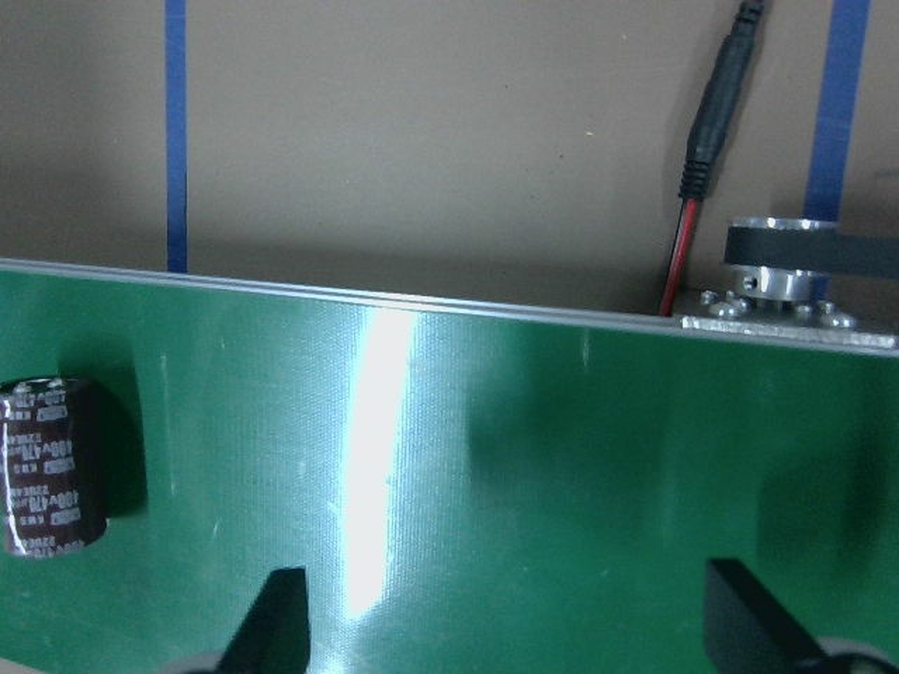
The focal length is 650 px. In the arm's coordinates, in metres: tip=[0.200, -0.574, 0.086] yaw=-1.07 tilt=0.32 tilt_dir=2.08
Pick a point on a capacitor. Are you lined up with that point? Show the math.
Capacitor: at (51, 485)
Spot straight below the gripper: (519, 545)
Error right in the picture ≈ -0.135 m
Error up in the picture ≈ 0.014 m
Picture right, in the arm's axes = (cos(yaw), sin(yaw)) = (cos(-1.07), sin(-1.07)) = (0.480, -0.877)
Picture up, in the arm's axes = (-sin(yaw), cos(yaw)) = (0.877, 0.480)
Move = error right × picture right + error up × picture up = -0.135 × (0.480, -0.877) + 0.014 × (0.877, 0.480) = (-0.053, 0.125) m
New position = tip + move = (0.200, -0.574) + (-0.053, 0.125) = (0.147, -0.449) m
Distance to move = √((-0.053)² + 0.125²) = 0.136 m
Lined up (within 0.02 m)? 0.136 ≥ 0.02, so no
